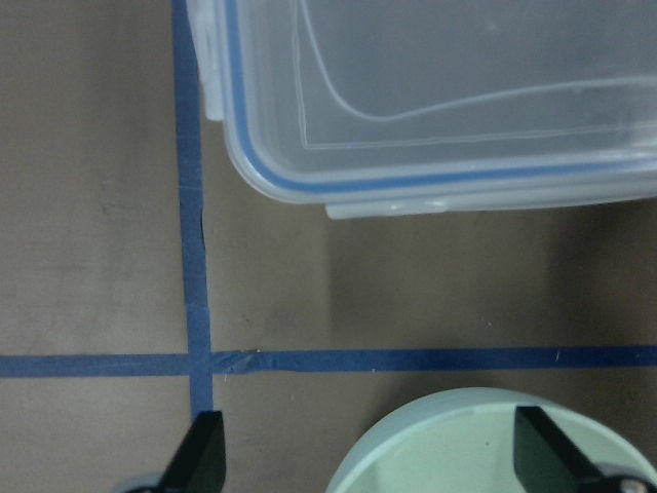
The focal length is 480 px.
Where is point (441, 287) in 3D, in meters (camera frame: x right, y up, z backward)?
(0.049, -0.018, -0.210)

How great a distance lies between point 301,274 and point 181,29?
0.113m

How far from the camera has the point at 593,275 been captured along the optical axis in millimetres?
211

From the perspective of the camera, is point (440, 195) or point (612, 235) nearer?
point (440, 195)

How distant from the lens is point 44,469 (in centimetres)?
21.5

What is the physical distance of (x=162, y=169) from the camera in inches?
7.91

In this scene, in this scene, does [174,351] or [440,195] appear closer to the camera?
[440,195]

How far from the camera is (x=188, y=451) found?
12.0 centimetres

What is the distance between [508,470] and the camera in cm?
21.5

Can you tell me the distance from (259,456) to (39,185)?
0.152 metres

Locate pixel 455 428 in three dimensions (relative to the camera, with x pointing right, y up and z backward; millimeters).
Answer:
(55, -81, -212)

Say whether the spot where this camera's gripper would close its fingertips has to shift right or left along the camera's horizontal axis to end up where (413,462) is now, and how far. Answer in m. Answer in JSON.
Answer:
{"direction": "right", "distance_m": 0.025}

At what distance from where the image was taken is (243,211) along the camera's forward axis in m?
0.204

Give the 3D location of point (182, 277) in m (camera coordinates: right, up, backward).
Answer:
(-0.064, -0.014, -0.207)

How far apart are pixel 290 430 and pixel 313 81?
153mm

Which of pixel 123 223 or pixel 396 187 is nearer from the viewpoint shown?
pixel 396 187

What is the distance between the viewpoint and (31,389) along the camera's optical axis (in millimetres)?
211

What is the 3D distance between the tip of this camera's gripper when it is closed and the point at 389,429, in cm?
4.5

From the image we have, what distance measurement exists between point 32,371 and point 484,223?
209 millimetres

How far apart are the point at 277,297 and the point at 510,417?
0.113 metres

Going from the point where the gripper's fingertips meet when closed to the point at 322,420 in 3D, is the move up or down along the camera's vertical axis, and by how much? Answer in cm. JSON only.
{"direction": "down", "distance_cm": 2.1}

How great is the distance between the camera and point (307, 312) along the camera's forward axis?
21.0 cm

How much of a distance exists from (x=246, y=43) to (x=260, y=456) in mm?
175

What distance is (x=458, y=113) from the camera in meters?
0.201

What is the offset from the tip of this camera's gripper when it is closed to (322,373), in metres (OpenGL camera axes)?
(-0.015, 0.001, -0.053)
